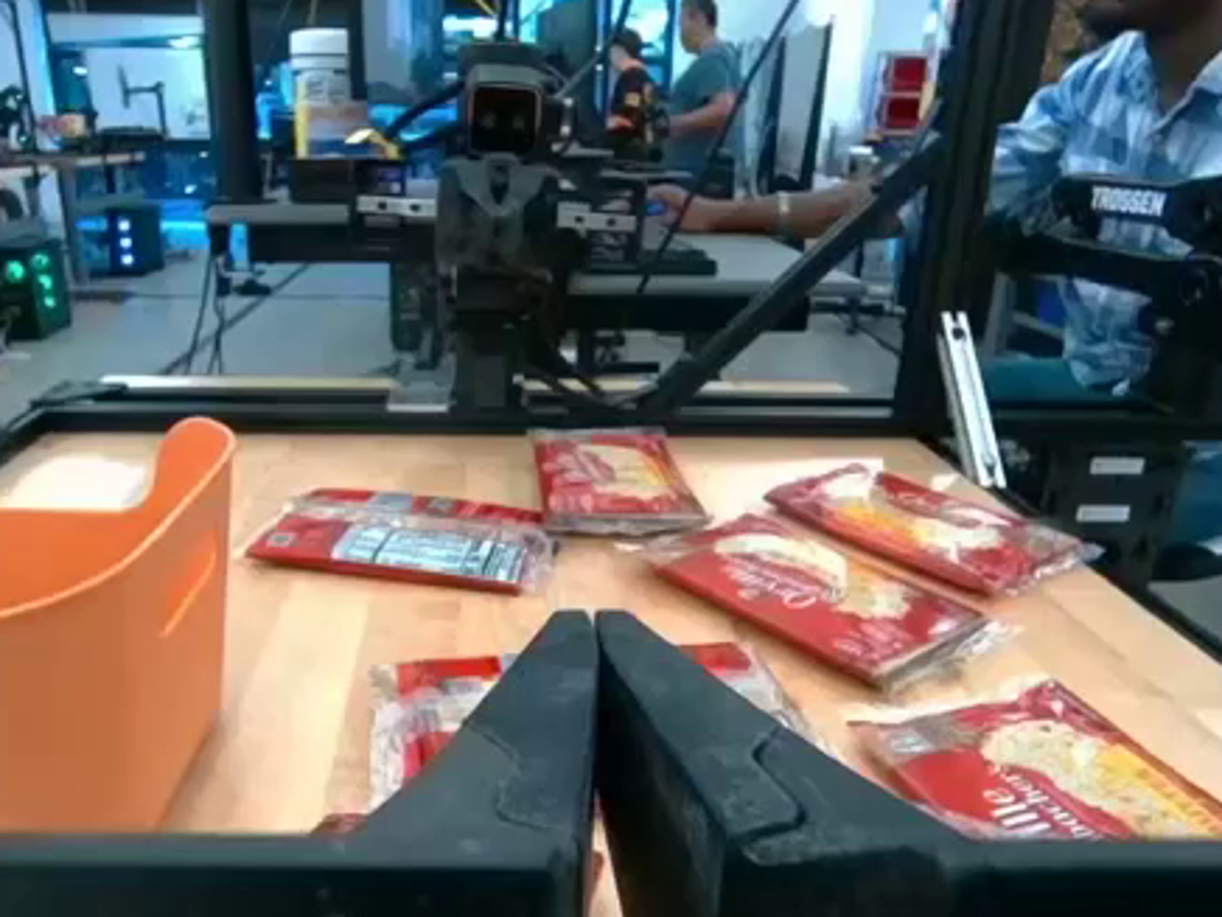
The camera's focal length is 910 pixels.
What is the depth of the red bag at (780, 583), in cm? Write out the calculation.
True span ≈ 16.1 cm
Opposite edges: (677, 537), (954, 661)
Span in the image = √((954 − 677)² + (661 − 537)²) = 303 px
Depth = focal length × true span / span in the image = 910 × 16.1 / 303 = 48.4 cm
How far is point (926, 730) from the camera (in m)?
0.366
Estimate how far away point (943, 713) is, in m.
0.375
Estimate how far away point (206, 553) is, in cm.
33.5
